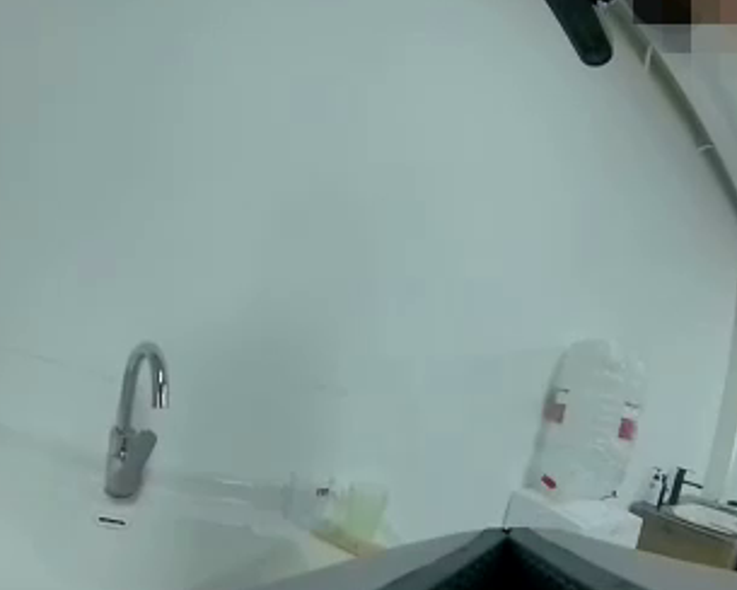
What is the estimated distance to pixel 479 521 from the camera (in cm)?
88.6

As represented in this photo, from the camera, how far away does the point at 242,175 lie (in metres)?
0.711

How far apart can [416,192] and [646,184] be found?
3.555 ft

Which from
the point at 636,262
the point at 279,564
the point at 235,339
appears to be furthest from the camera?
the point at 636,262

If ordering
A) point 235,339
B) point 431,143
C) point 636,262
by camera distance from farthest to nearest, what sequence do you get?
point 636,262 > point 431,143 > point 235,339

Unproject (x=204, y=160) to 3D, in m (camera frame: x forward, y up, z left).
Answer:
(0.687, 0.243, 0.305)

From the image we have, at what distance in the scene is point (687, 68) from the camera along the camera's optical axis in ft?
4.107

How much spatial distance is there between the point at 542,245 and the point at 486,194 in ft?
0.786

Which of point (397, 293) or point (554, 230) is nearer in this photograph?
point (397, 293)

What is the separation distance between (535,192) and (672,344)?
1.079 metres

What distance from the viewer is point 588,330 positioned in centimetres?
105.5

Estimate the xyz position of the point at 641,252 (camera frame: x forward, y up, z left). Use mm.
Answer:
(1174, 211, -1044)

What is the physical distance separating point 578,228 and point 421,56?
691mm

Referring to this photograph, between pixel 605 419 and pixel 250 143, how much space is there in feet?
4.040

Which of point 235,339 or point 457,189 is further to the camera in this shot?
point 457,189

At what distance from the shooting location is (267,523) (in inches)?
24.23

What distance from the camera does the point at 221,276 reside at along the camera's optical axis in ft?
2.274

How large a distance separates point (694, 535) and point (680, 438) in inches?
20.44

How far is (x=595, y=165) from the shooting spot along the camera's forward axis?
109.2 centimetres

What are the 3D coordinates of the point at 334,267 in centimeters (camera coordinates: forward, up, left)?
(77.3, 5.6, 6.9)

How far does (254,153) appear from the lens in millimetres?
720

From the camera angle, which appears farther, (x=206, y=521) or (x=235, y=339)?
(x=235, y=339)

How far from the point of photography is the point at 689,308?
4.370 ft
